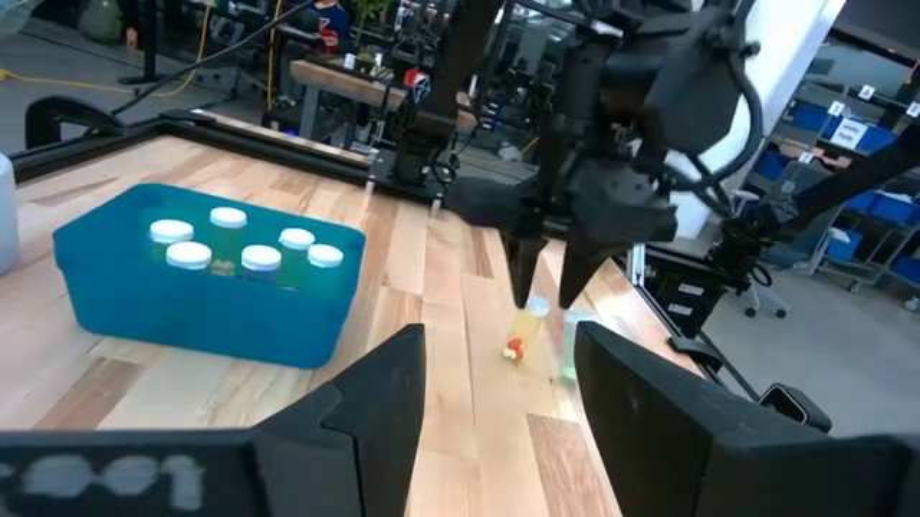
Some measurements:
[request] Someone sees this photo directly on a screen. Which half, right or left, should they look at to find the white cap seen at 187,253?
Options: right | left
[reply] left
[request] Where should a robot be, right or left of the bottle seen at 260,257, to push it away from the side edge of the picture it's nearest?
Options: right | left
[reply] left
